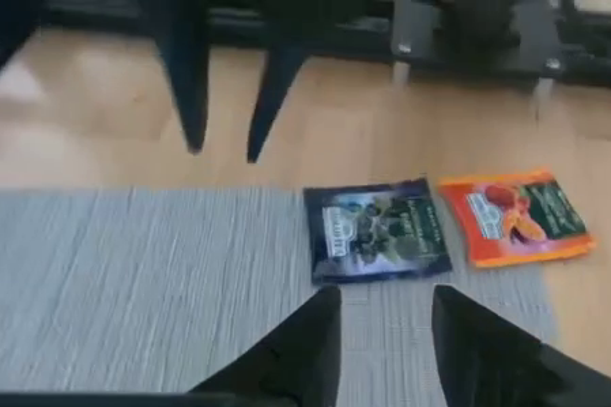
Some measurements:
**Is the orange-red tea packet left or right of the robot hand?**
right

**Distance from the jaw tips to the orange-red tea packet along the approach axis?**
about 156 mm

